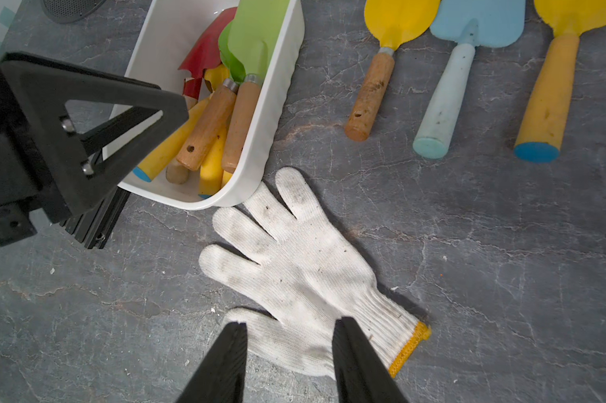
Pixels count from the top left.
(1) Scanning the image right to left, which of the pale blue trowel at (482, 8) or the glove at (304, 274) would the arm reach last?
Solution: The glove
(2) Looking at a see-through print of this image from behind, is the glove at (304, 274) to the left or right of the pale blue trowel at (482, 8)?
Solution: Right
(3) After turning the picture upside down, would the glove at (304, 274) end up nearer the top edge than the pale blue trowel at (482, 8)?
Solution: Yes
